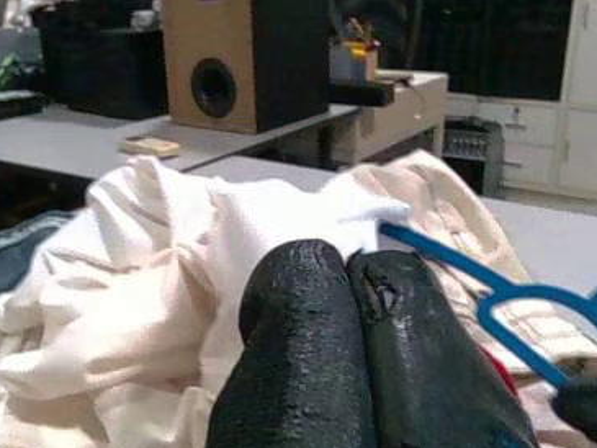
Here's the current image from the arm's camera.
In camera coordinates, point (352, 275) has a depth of 8 centimeters.
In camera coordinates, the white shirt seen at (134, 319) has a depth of 28 centimeters.
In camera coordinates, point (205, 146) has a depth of 101 centimeters.
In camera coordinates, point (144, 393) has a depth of 27 centimeters.
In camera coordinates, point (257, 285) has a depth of 8 centimeters.
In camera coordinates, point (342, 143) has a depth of 131 centimeters.
